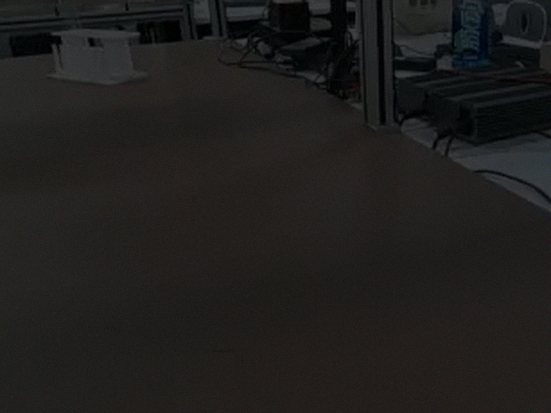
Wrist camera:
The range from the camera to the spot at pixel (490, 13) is 145.7 centimetres.
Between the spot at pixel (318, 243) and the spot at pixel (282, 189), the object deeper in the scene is the spot at pixel (282, 189).
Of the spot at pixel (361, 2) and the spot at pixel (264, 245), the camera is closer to the spot at pixel (264, 245).
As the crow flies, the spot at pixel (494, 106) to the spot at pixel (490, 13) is 58.6 centimetres.
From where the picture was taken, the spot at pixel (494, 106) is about 96.0 centimetres away.
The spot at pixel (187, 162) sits 98.8 centimetres from the camera.
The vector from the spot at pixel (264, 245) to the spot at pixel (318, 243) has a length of 5.4 centimetres.
